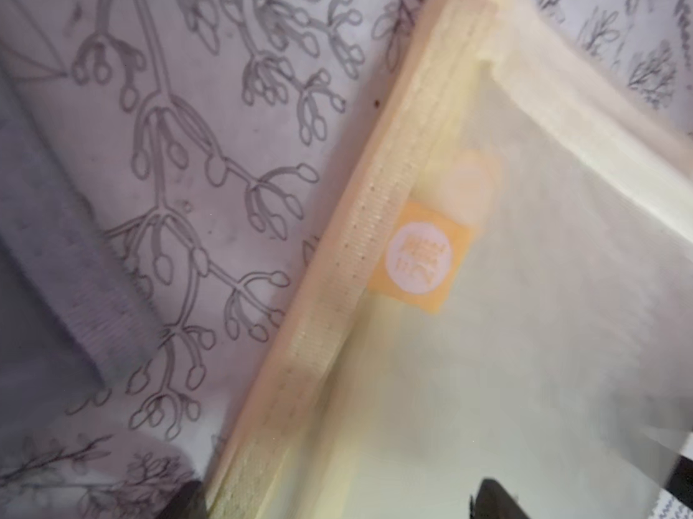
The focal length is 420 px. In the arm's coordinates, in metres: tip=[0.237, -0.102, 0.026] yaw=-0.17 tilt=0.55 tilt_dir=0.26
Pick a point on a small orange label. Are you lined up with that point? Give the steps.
Small orange label: pixel (424, 252)
Going straight down, the gripper lands at: (317, 451)
Offset right in the picture ≈ 0.029 m
Offset up in the picture ≈ 0.046 m
Picture right, in the arm's axes = (cos(yaw), sin(yaw)) = (cos(-0.17), sin(-0.17)) = (0.986, -0.169)
Picture up, in the arm's axes = (-sin(yaw), cos(yaw)) = (0.169, 0.986)
Move = offset right × picture right + offset up × picture up = 0.029 × (0.986, -0.169) + 0.046 × (0.169, 0.986) = (0.036, 0.040) m
New position = tip + move = (0.237, -0.102) + (0.036, 0.040) = (0.273, -0.062) m
Length of the move = √(0.036² + 0.040²) = 0.054 m
Lined up (within 0.02 m)? 0.054 ≥ 0.02, so no
